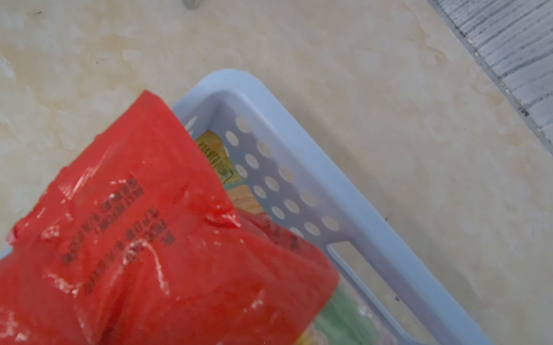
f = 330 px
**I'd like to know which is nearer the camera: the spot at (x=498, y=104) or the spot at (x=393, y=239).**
spot at (x=393, y=239)

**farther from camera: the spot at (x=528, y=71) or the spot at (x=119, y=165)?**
spot at (x=528, y=71)

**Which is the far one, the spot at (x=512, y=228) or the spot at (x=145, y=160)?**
spot at (x=512, y=228)

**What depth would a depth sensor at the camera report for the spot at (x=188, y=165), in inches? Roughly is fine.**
3

